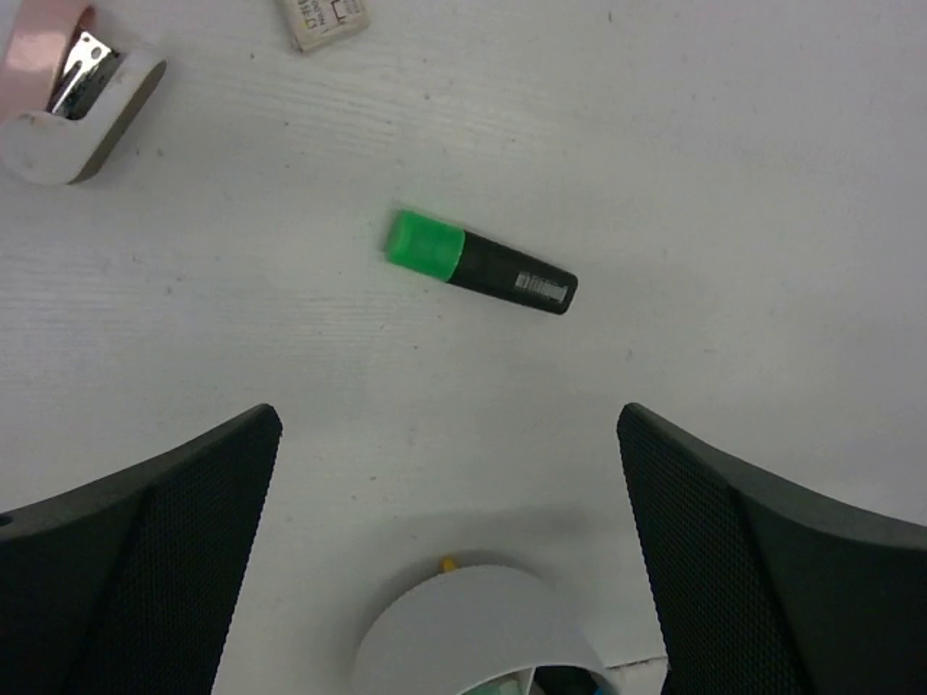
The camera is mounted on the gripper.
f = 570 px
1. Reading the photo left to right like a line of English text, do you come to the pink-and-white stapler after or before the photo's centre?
before
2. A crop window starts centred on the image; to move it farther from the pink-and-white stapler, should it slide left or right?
right
